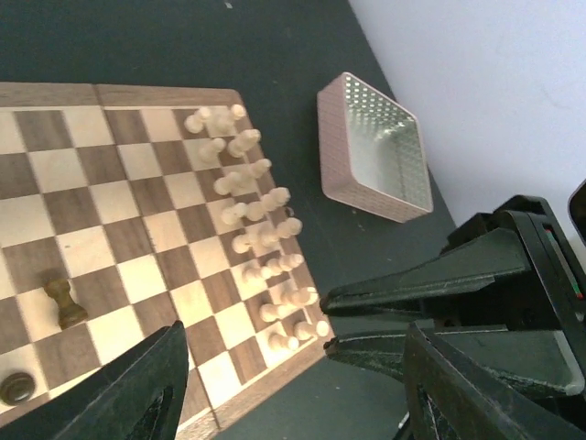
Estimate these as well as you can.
farther object (point (x=426, y=247) | point (x=255, y=400)): point (x=426, y=247)
farther from camera (point (x=408, y=260) vs point (x=460, y=65)): point (x=460, y=65)
depth to point (x=55, y=144) (metres): 0.255
depth reading for point (x=165, y=379) (metres): 0.080
3D distance between point (x=413, y=356) and point (x=255, y=400) (metres): 0.241
3D distance between point (x=55, y=144) and point (x=460, y=65) (metres): 0.634
